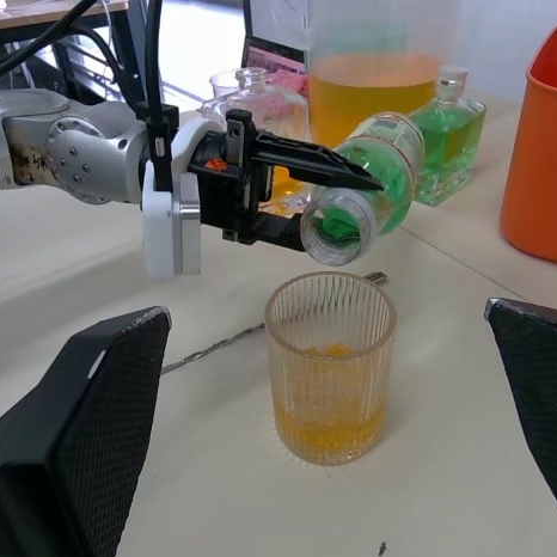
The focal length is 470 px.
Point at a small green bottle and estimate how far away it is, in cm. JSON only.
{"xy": [450, 122], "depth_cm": 46.7}
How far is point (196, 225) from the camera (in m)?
0.246
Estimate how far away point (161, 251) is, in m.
0.247
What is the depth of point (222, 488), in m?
0.266
